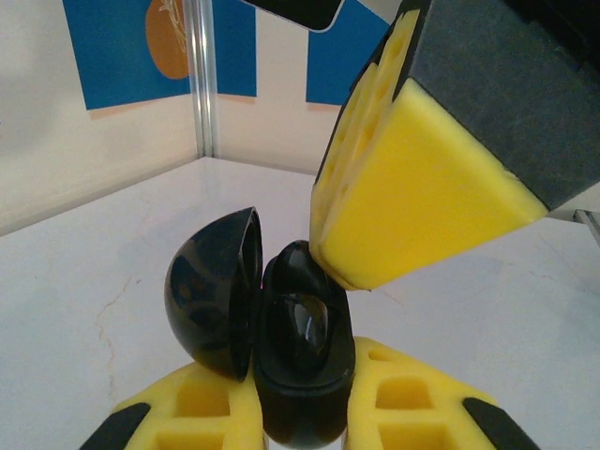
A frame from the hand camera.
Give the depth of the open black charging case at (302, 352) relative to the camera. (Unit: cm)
~6.6 centimetres.
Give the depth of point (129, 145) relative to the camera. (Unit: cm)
~65.7 centimetres.
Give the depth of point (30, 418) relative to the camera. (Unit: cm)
~24.6 centimetres.
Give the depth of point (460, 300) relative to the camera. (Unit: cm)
~37.6 centimetres.
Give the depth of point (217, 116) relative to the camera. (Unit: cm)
~81.3 centimetres.
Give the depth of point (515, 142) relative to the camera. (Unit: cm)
~6.4 centimetres.
